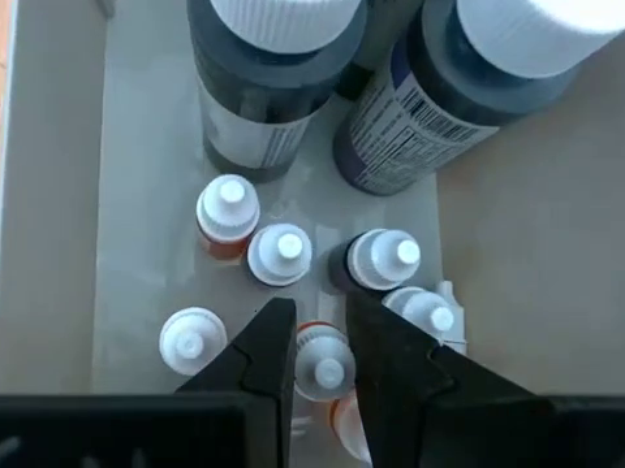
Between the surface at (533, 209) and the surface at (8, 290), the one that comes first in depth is the surface at (8, 290).
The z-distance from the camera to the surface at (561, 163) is 4.3 inches.
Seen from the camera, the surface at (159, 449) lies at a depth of 1.4 inches.
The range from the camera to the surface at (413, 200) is 6.4 inches.
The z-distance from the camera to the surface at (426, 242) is 6.3 inches.
